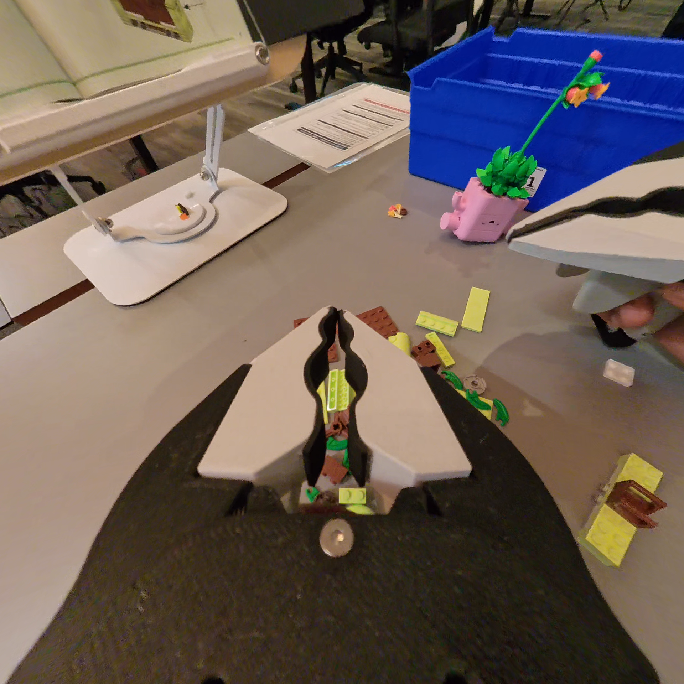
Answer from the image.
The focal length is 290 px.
[request] camera distance: the spot at pixel (529, 474) less than the spot at pixel (21, 303)?
[reply] Yes.
[request] The spot at pixel (102, 356) and the spot at pixel (413, 31): how much farther off is the second one (cm)? Digits only.
[reply] 131.3
[request] Which object has the greater depth, the spot at pixel (552, 243) or the spot at pixel (196, 464)?
[reply] spot at pixel (552, 243)
[request] Please tell me the depth of the spot at pixel (6, 67) as seen from the camera. Report lengths in cm. Digits only.
[reply] 15.4
